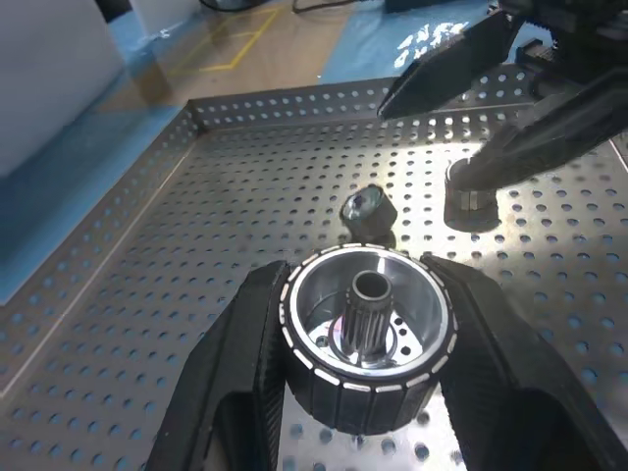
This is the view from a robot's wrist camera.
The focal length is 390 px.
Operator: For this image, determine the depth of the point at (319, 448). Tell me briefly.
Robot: I'd estimate 7.2 inches.
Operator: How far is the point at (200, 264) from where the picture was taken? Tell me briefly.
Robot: 11.5 inches.
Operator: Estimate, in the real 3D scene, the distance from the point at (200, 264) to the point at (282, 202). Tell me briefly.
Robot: Somewhere around 3.3 inches.
